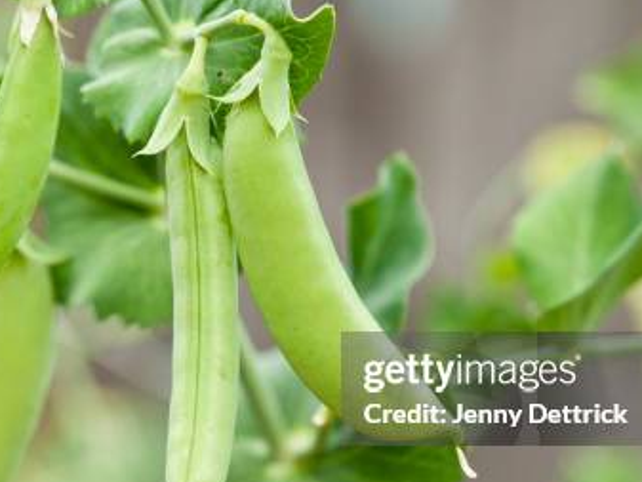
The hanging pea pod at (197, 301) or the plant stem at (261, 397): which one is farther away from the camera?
the plant stem

